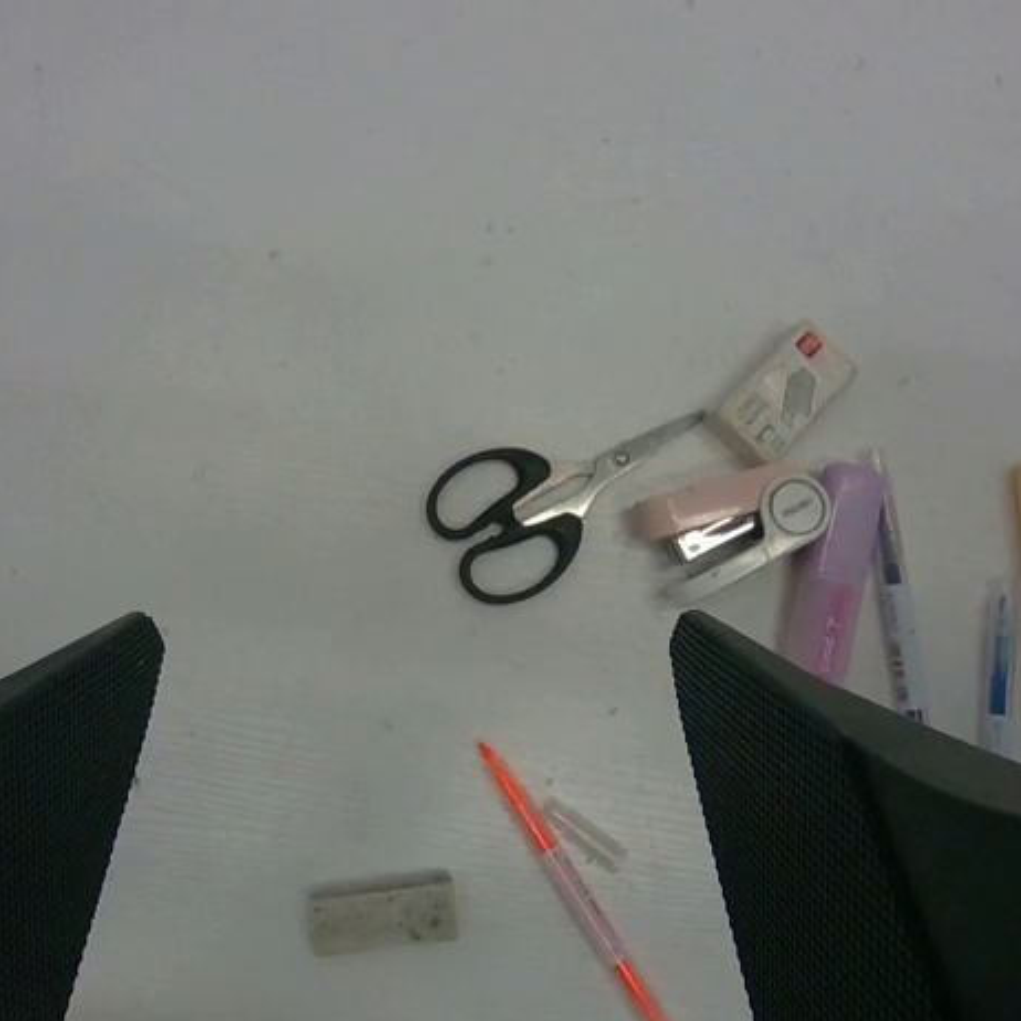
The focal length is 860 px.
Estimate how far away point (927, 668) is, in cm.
33.4
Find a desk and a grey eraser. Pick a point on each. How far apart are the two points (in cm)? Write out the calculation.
Desk: at (175, 266), depth ≈ 34.0 cm
Grey eraser: at (383, 911), depth ≈ 31.0 cm
Difference in the image plane ≈ 25.7 cm
Depth difference = 34.0 − 31.0 = 3.0 cm
Total distance = √(difference in the image plane² + depth difference²) = √(25.7² + 3.0²) = 25.9 cm
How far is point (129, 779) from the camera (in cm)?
13.3
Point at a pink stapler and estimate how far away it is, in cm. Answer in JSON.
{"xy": [730, 524], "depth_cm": 31.5}
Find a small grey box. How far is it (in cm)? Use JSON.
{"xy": [785, 392], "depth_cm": 32.6}
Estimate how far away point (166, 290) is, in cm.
33.9
